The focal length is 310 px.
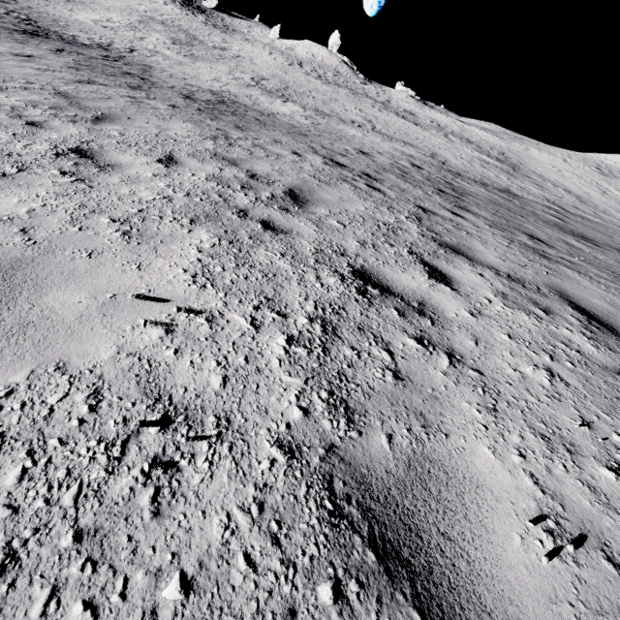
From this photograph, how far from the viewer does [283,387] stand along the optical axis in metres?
1.76

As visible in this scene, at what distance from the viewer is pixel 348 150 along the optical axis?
1201 cm

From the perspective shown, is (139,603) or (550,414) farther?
(550,414)

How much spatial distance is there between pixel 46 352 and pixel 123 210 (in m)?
1.92

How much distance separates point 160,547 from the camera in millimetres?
1079

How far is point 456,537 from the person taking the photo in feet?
4.39

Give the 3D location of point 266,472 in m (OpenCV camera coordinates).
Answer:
(-0.19, 0.72, 1.37)

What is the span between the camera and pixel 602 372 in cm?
271

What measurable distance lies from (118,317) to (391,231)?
3720 mm

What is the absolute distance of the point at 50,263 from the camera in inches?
85.2

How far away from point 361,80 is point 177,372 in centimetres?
6014

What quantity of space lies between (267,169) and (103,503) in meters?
5.56

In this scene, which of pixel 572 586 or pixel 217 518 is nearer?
pixel 217 518

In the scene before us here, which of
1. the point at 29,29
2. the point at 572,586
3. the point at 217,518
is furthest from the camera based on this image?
the point at 29,29

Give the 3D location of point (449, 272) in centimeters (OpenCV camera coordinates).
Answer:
(170, -45, 377)

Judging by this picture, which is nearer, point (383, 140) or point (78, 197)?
point (78, 197)

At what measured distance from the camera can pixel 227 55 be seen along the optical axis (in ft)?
110

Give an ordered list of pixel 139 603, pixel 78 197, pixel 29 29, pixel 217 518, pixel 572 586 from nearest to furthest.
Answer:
1. pixel 139 603
2. pixel 217 518
3. pixel 572 586
4. pixel 78 197
5. pixel 29 29

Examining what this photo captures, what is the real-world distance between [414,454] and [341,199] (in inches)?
176

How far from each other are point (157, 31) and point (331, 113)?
27225 millimetres

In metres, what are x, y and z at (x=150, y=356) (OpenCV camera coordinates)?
(-0.88, 0.26, 1.72)

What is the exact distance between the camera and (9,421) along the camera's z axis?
4.25ft

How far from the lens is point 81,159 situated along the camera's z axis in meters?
3.88
